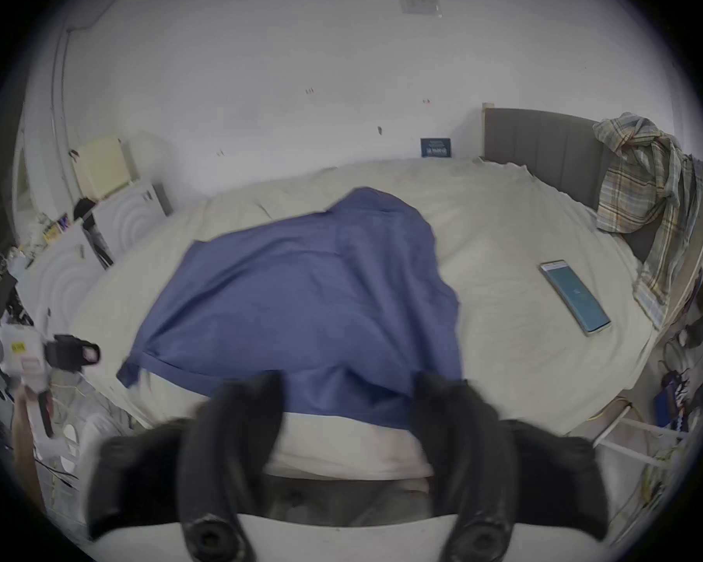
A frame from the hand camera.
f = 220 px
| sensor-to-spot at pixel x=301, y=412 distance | 21.6 centimeters |
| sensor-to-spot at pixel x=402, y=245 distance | 37.1 centimeters |
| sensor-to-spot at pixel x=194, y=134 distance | 97.3 centimeters |
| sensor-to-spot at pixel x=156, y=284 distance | 45.1 centimeters |
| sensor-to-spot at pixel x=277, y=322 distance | 30.9 centimeters |
